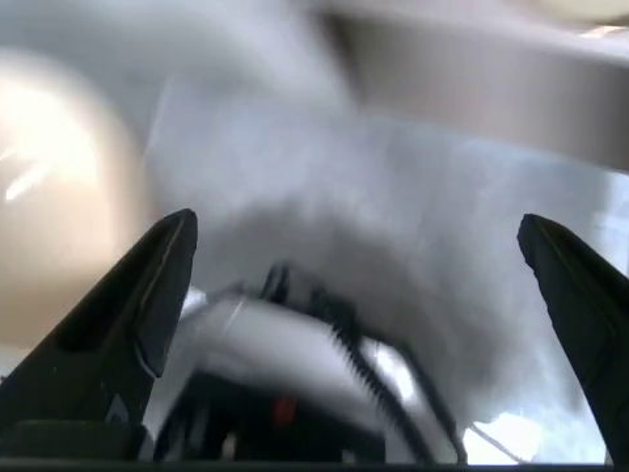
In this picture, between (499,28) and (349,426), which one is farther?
(349,426)

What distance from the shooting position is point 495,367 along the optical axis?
694mm

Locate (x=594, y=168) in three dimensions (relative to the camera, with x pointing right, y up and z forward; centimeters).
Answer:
(43.7, 10.6, 65.3)

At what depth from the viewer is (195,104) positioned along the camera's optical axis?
848 millimetres

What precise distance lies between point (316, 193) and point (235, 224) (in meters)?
0.17

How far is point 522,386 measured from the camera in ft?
2.24

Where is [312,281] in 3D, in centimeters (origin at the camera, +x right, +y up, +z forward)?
(-0.3, -8.1, 78.2)

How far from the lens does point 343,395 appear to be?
523mm

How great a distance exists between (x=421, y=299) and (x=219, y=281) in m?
0.38

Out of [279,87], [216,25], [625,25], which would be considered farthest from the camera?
[279,87]

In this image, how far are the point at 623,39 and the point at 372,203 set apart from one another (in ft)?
1.58

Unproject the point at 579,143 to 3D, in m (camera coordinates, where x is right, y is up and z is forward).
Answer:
(0.341, 0.119, 0.538)

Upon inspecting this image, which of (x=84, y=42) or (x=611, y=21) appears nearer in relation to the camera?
(x=611, y=21)

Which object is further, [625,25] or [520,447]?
[520,447]

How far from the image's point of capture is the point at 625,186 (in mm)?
644

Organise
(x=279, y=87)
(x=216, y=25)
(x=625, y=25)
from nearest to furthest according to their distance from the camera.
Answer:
(x=625, y=25), (x=216, y=25), (x=279, y=87)

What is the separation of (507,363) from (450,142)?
376 mm

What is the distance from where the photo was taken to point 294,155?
79.4cm

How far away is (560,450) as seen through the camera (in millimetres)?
667

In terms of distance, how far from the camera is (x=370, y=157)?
0.76 metres

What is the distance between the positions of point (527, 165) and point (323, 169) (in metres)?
0.34

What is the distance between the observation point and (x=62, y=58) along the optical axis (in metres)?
0.65

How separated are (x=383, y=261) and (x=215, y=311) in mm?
309
